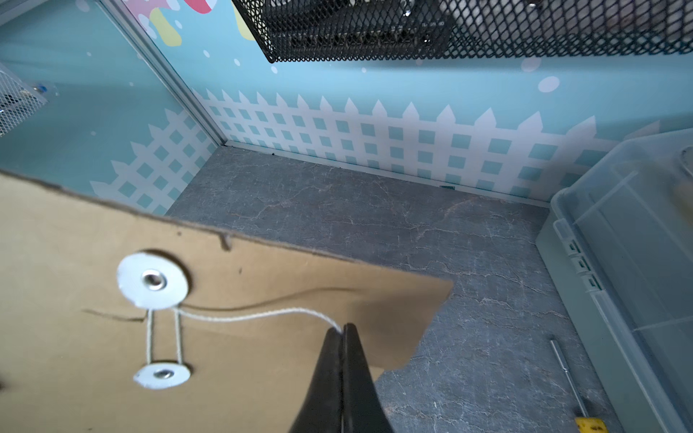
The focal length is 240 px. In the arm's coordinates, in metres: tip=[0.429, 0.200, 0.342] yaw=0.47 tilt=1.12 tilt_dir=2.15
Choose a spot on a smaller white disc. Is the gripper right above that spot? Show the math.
Smaller white disc: at (160, 375)
Going straight down, the gripper lands at: (393, 388)
Gap right in the picture ~ -0.094 m
Gap up in the picture ~ -0.007 m (measured parallel to the ground, though from here the point appears above the landing spot)
Picture right, in the arm's axes = (cos(yaw), sin(yaw)) = (cos(0.47), sin(0.47)) = (0.892, 0.453)
Picture up, in the arm's axes = (-sin(yaw), cos(yaw)) = (-0.453, 0.892)
Move = gap right * picture right + gap up * picture up = -0.094 * (0.892, 0.453) + (-0.007) * (-0.453, 0.892) = (-0.081, -0.049) m
Target = tip + move = (0.429, 0.200) + (-0.081, -0.049) = (0.348, 0.151) m
Length of the move = sqrt((-0.081)**2 + (-0.049)**2) = 0.095 m
Lined up (within 0.02 m)? 0.095 >= 0.02, so no
